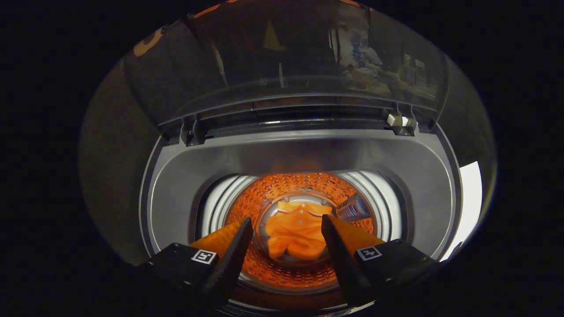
Operator: How far is the surface at (366, 160) to the surface at (302, 60)? No need to be exact.
Robot: 14 centimeters.
Operator: Camera distance of the surface at (195, 105)? No need to be exact.
Robot: 12 centimeters.
Operator: Which is more close to camera, the surface at (366, 160) or the surface at (377, 97)?
Robot: The surface at (377, 97).
